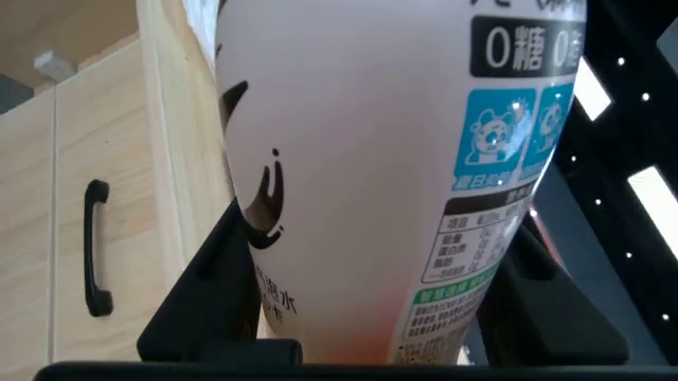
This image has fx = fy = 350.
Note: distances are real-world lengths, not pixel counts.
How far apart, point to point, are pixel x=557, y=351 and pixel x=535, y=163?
I'd say 3.5 centimeters.
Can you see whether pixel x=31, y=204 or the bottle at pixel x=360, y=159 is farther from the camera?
It's pixel x=31, y=204.
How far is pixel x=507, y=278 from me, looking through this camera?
8.1 centimeters from the camera.
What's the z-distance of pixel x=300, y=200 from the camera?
It's 6.2 centimeters away.
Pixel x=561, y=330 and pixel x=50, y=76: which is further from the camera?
pixel x=50, y=76
